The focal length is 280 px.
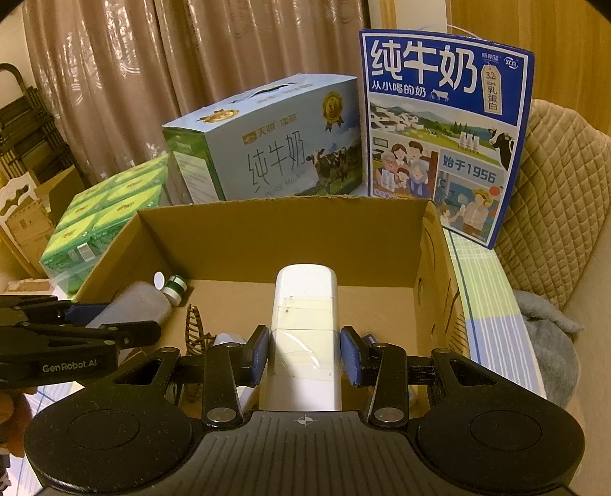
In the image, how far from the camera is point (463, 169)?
1.026 ft

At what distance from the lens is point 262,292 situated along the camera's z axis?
354 millimetres

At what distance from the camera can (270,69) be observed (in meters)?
0.983

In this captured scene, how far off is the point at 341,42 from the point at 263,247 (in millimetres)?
1125

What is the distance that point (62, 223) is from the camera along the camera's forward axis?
15.77 inches

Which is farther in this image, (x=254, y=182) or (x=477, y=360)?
(x=254, y=182)

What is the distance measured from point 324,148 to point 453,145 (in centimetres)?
17.9

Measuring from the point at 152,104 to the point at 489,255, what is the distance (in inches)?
58.36

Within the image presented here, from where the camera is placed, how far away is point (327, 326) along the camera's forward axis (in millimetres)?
142

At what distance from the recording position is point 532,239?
1.434 ft

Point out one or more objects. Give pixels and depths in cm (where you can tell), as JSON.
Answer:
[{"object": "brown hair clip", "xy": [196, 330]}, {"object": "quilted chair", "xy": [549, 214]}, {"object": "white oblong case", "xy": [304, 327], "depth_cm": 14.1}]

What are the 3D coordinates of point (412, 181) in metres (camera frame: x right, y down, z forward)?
(0.156, -0.120, 0.385)

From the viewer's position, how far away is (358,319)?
0.311 metres

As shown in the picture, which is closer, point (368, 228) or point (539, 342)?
point (368, 228)

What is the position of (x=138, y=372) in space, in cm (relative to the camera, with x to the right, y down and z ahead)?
(-5.2, 3.4, 7.4)

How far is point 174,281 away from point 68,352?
25.6 centimetres

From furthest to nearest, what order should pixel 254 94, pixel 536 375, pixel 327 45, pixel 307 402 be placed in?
pixel 327 45 → pixel 254 94 → pixel 536 375 → pixel 307 402

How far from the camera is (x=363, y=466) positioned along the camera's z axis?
42 millimetres
